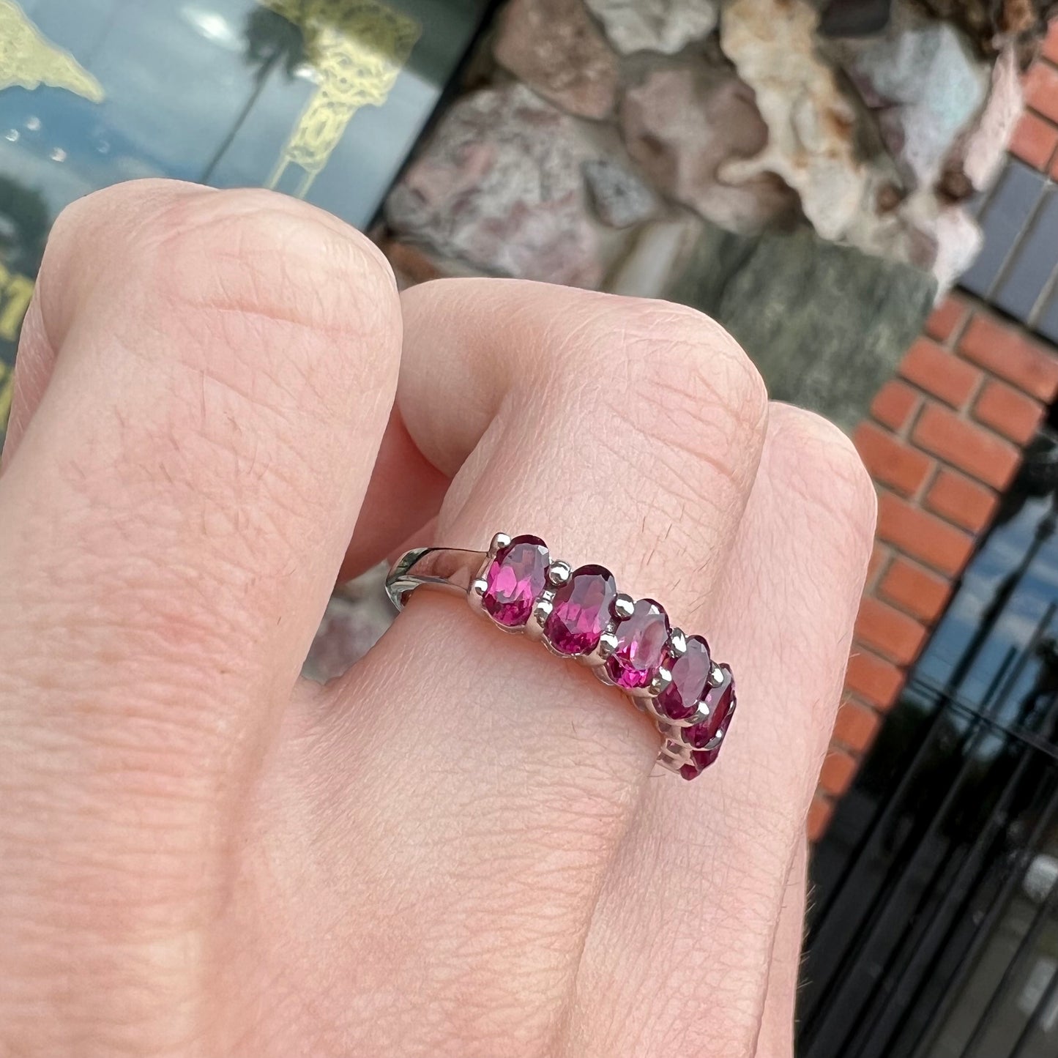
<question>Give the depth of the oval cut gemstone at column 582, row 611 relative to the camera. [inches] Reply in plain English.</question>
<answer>The oval cut gemstone at column 582, row 611 appears at a camera distance of 2.9 inches.</answer>
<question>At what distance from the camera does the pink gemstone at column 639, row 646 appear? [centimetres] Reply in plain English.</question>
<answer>From where the picture was taken, the pink gemstone at column 639, row 646 is about 7.4 centimetres away.</answer>
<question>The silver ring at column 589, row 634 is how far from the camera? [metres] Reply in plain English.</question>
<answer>The silver ring at column 589, row 634 sits 0.073 metres from the camera.</answer>
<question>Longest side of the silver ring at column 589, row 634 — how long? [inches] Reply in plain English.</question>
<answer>From one end to the other, the silver ring at column 589, row 634 is roughly 0.7 inches.</answer>
